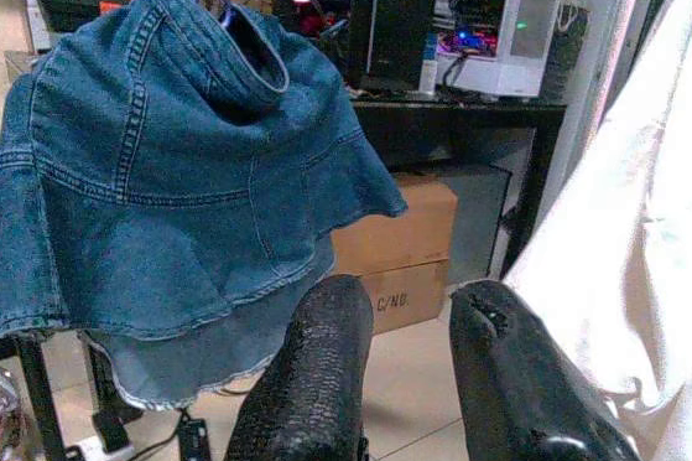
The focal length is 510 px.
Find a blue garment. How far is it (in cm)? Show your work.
Location: (180, 158)
Edges: (69, 36), (215, 319)
Apparent size = sqrt((215 - 69)**2 + (319 - 36)**2) = 318 px
Actual size ~ 27.2 cm
Depth = focal length * actual size / apparent size = 510 * 27.2 / 318 = 43.6 cm
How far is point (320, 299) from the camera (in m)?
0.081
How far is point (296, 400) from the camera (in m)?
0.061
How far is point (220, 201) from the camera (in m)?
0.496
